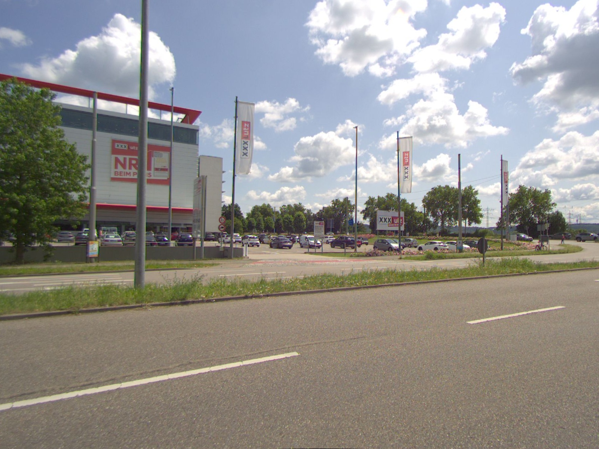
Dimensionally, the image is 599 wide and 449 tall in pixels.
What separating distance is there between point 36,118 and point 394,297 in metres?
22.6

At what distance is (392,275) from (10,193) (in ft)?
63.8

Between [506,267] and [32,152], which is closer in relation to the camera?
[506,267]

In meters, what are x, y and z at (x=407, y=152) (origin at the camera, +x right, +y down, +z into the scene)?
(10.19, -6.49, 34.23)

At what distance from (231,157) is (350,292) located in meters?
20.4

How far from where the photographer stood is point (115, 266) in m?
18.8

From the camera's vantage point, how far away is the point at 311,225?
35.7 m

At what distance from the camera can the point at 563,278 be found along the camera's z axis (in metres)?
10.7

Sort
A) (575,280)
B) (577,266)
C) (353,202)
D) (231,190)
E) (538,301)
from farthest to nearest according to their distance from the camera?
(353,202) > (231,190) > (577,266) > (575,280) > (538,301)

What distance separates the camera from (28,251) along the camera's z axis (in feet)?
88.6

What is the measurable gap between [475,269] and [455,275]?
1.40 meters

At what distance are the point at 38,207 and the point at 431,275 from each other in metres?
22.9

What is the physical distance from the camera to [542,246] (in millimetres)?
37435

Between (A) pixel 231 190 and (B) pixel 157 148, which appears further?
(B) pixel 157 148

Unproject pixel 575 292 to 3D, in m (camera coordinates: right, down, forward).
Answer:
(6.55, 1.55, 8.33)

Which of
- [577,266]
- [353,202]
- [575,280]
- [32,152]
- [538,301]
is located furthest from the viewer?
[353,202]

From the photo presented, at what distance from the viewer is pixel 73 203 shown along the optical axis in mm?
23148

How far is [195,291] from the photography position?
769 cm

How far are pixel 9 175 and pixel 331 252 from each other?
22728mm

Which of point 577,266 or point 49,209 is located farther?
point 49,209

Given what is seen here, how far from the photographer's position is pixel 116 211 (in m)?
77.0

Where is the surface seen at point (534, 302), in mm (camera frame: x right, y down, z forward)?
(4804, 1522, 7225)

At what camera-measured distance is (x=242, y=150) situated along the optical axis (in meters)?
27.1
